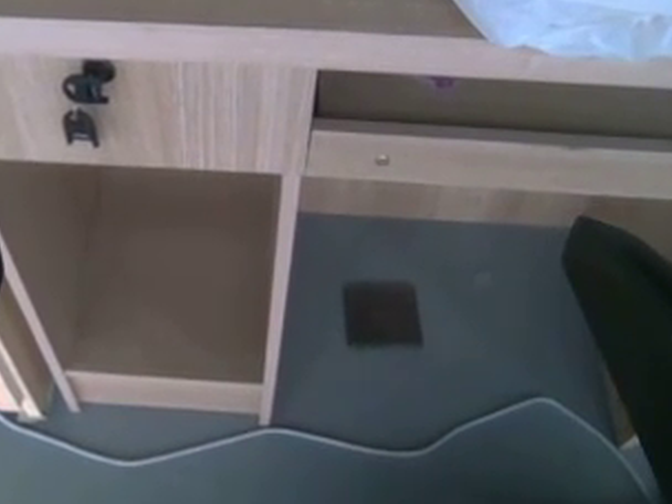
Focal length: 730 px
**Question:** When you look at this photo, can you tell me which of the two, the spot at pixel x=186, y=434 or the spot at pixel x=564, y=357, is positioned farther away from the camera that took it?
**Answer:** the spot at pixel x=564, y=357

**Question:** Compare the depth of the spot at pixel x=321, y=310 and the spot at pixel x=65, y=180; which is closer to the camera?
**Answer:** the spot at pixel x=65, y=180

**Question:** Is the spot at pixel x=297, y=284 less than 60 cm out from the lens? Return a boolean.
**Answer:** false

**Question:** Quick check: how far is the spot at pixel x=564, y=357 from the spot at pixel x=65, y=180?
**Answer:** roughly 77.7 cm

**Question:** Tell me the distance from the camera to the spot at pixel x=533, y=330.
**Answer:** roughly 121.0 cm

**Question:** Tell me how far into the scene the spot at pixel x=131, y=237 sits, measured from the camera.
**Answer:** roughly 106.5 cm

